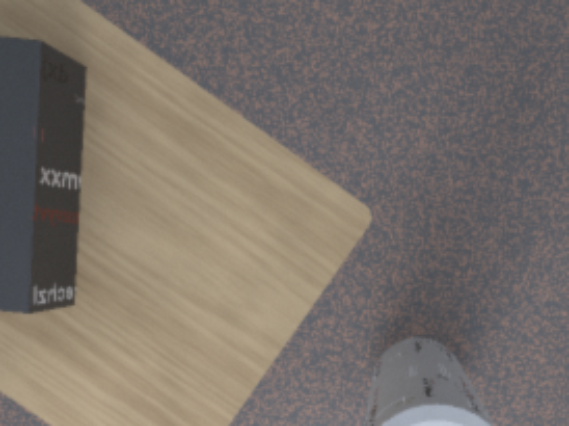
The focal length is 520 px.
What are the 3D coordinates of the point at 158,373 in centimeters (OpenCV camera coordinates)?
(-7.0, 9.5, 31.4)

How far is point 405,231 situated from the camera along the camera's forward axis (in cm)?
28.9

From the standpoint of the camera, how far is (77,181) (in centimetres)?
32.7

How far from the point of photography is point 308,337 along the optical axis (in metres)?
0.30

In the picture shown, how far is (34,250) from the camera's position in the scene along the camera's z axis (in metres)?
0.29

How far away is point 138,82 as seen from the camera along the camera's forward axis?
0.33 metres

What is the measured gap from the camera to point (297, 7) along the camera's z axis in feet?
1.02

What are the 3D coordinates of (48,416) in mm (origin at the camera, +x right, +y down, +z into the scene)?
(-133, 122, 327)

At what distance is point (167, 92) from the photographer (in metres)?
0.32

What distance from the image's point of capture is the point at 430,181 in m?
0.29

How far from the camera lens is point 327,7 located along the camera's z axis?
30.7 centimetres
